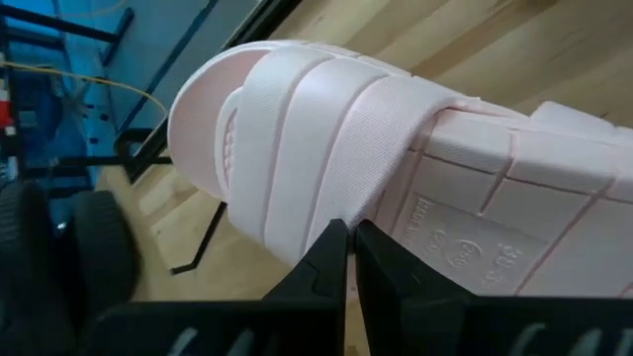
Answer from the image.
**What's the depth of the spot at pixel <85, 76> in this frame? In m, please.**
Close to 3.361 m.

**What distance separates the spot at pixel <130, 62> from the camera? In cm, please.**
It's 285.0 cm away.

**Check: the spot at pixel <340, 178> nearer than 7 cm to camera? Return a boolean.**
False

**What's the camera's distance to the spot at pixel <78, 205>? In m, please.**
Somewhere near 0.214 m.

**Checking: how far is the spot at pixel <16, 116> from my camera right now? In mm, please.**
That's 1911 mm.

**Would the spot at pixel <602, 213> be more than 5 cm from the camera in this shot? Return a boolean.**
True

